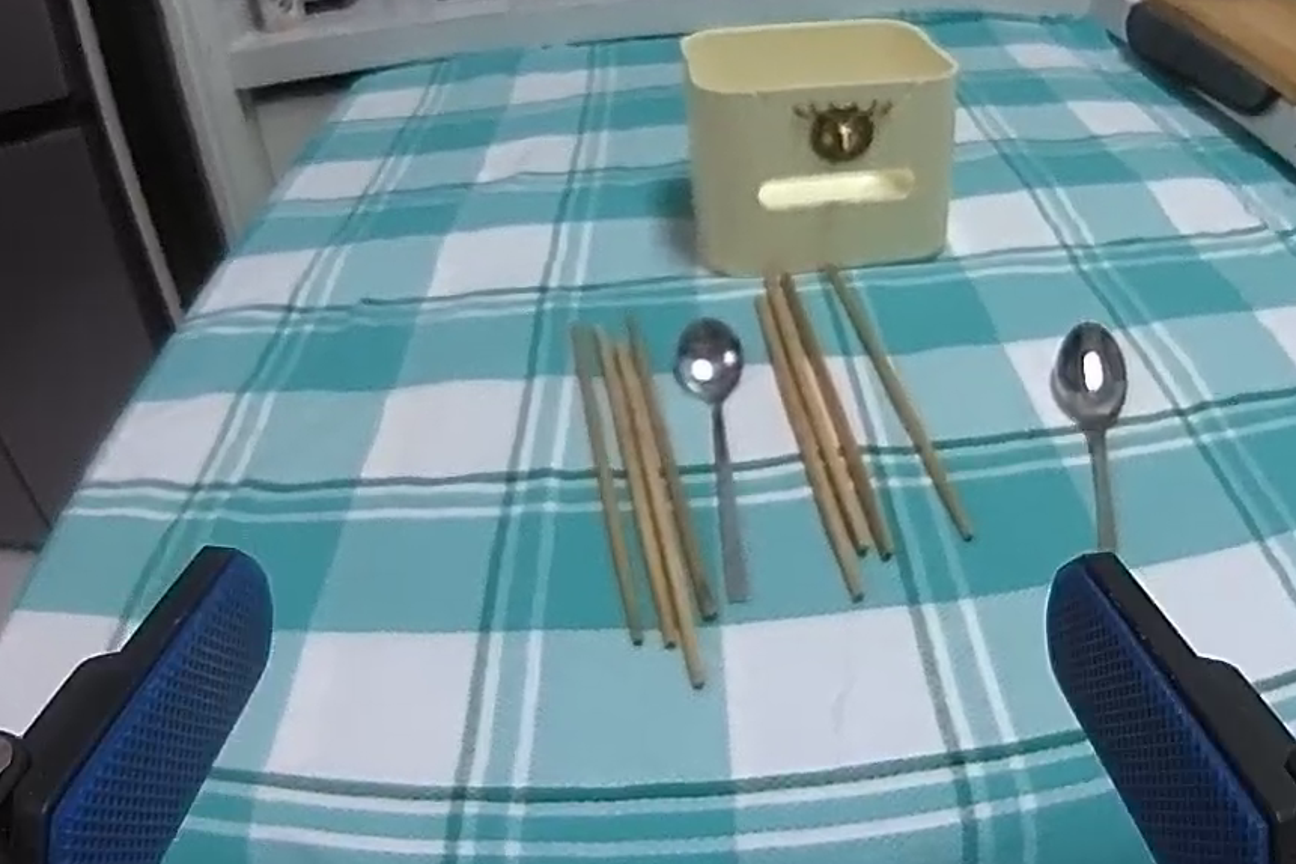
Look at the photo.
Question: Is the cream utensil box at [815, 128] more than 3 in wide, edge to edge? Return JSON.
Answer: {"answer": true}

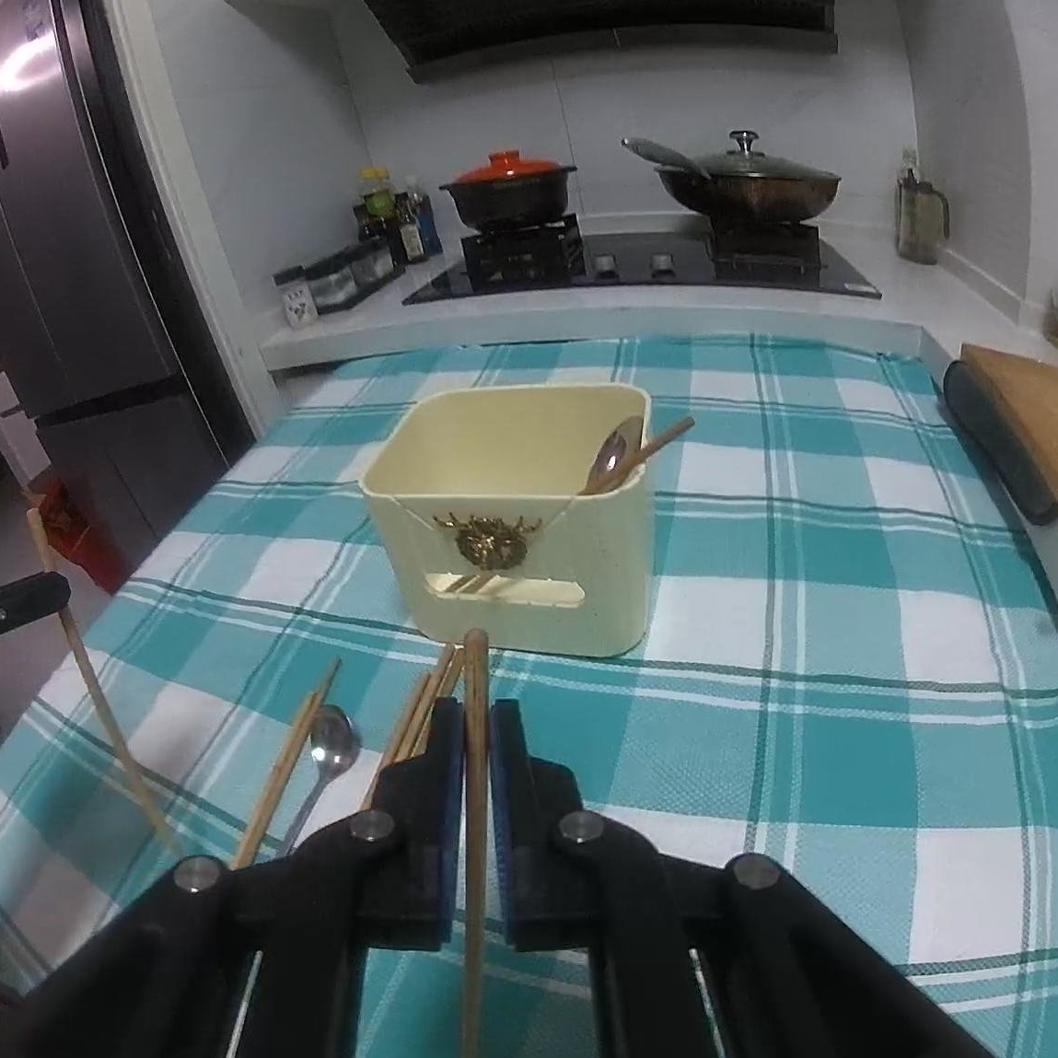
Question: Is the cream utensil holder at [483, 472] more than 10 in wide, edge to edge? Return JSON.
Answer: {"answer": false}

